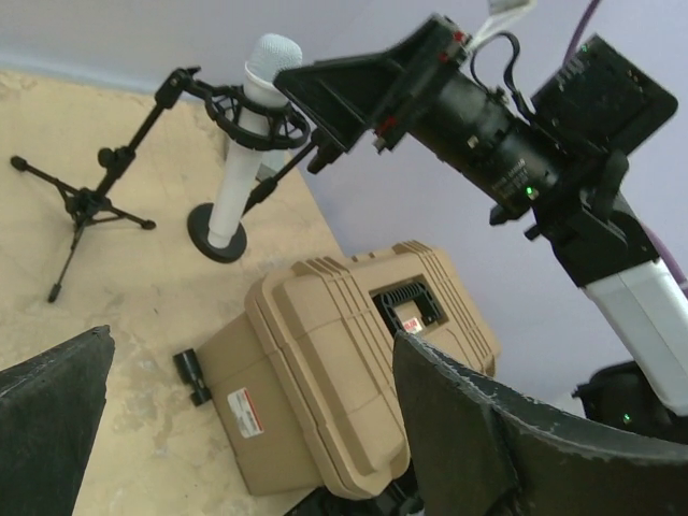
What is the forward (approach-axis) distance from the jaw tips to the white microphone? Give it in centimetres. 30.3 centimeters
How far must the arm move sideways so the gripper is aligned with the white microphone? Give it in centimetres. right: 0.7 centimeters
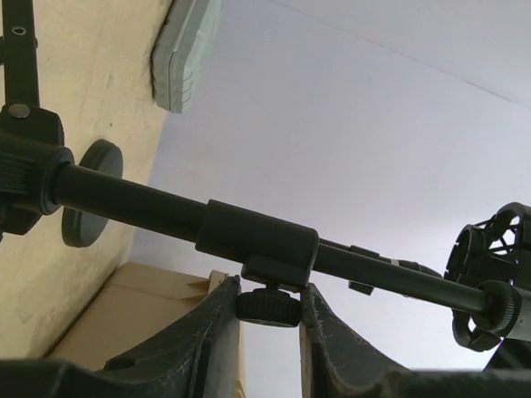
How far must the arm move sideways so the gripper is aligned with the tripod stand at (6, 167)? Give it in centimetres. left: 7.3 centimeters
